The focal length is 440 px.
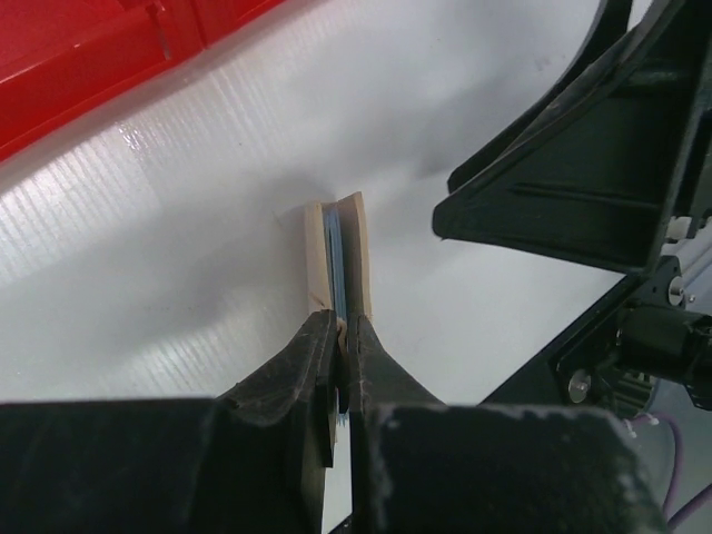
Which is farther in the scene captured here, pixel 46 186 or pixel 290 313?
pixel 290 313

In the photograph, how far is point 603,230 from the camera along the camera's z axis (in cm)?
15.1

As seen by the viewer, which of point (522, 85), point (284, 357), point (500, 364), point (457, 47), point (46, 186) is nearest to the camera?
point (284, 357)

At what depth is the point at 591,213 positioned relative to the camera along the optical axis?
0.151 meters

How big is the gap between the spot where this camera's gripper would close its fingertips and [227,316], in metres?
0.104

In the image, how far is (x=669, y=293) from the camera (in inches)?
16.51

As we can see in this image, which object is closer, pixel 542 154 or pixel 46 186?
pixel 542 154

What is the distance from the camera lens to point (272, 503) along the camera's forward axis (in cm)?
5.5

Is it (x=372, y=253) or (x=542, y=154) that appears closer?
(x=542, y=154)

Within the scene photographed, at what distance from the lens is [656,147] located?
13.5 cm

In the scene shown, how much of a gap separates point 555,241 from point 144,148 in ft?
0.603

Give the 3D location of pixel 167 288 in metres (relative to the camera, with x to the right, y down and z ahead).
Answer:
(-0.094, 0.007, 0.216)

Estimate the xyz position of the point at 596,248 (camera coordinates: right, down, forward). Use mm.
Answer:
(86, -9, 155)

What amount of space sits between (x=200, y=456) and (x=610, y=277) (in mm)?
428

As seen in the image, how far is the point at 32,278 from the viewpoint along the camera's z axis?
190 millimetres

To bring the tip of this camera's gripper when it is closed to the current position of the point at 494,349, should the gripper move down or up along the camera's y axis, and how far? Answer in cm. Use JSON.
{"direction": "down", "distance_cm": 4.1}

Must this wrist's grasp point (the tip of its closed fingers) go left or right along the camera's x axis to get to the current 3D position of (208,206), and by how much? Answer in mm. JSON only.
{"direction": "left", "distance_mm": 70}

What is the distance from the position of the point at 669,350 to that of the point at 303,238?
0.314 meters

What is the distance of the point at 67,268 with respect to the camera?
19.5 cm

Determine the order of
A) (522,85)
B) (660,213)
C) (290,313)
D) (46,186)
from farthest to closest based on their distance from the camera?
(522,85) > (290,313) > (46,186) > (660,213)

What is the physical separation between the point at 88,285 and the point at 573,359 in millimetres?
353

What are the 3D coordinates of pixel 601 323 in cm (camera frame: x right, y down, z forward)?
(21.2, 4.3, 37.6)

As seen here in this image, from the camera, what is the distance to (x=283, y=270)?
0.242m

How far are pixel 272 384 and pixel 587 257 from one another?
4.98 inches

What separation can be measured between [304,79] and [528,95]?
0.566 ft

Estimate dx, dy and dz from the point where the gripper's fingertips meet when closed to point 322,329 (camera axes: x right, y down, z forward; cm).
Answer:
(-0.5, -0.1, -2.9)

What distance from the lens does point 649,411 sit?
1.486 ft
